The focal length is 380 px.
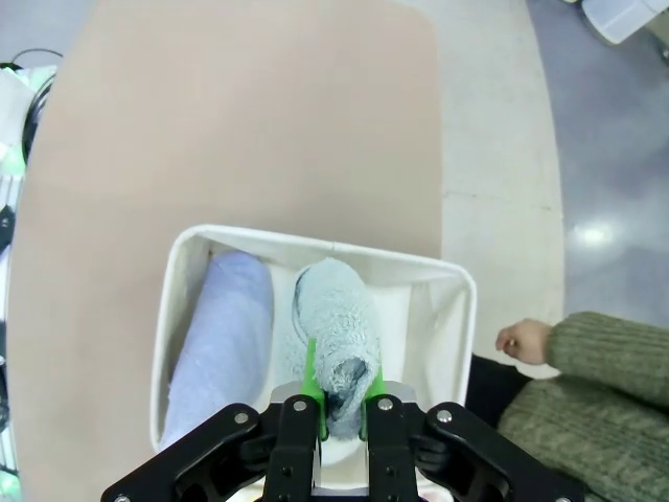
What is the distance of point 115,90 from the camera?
437mm

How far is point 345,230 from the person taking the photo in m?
0.472

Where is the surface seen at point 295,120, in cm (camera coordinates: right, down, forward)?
(-5.2, -18.3, 47.6)

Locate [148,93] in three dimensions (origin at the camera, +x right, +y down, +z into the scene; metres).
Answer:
(-0.256, -0.229, 0.446)

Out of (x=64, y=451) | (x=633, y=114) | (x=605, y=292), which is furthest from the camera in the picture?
(x=633, y=114)

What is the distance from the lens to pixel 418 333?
426 millimetres

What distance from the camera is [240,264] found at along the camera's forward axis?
397 millimetres

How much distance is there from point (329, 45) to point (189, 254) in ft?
1.222

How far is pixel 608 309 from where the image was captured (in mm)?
1593

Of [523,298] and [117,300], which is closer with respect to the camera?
[117,300]

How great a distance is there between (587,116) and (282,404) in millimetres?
2330

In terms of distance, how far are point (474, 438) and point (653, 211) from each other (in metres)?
2.594

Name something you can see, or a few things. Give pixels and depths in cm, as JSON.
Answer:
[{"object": "grey-green towel", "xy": [336, 332], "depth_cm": 13.5}, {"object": "pale blue towel", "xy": [221, 334], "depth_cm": 33.3}]

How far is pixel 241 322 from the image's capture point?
1.160 ft

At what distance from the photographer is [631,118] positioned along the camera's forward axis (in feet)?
5.968

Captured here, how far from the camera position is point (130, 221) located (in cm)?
42.7

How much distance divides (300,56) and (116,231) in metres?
0.345

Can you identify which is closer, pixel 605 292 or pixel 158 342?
pixel 158 342
